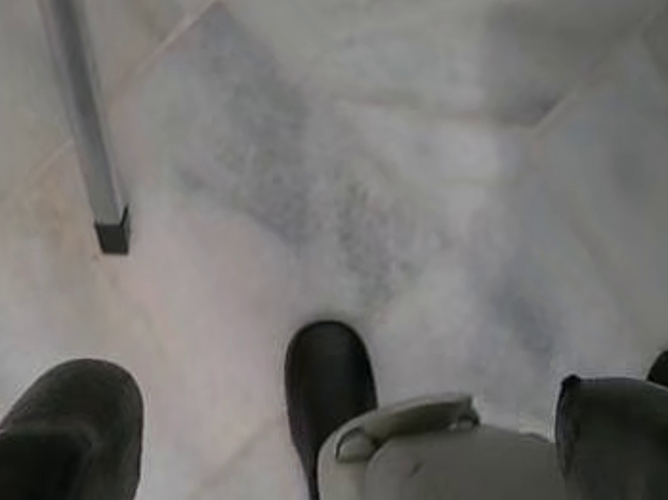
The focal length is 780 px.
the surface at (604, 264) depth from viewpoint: 25.3 inches
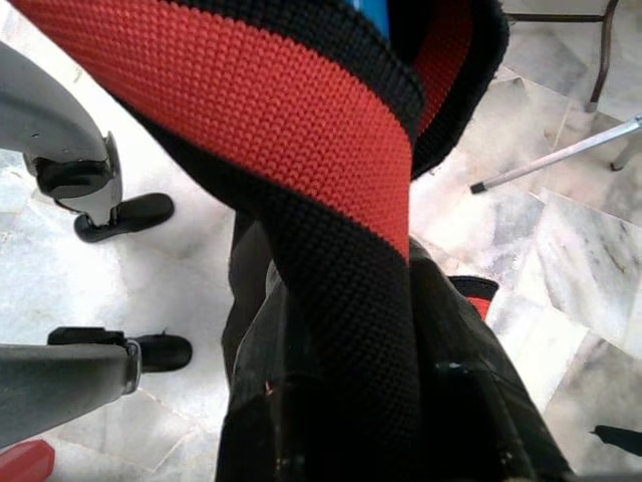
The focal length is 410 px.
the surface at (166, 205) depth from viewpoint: 32.1 inches
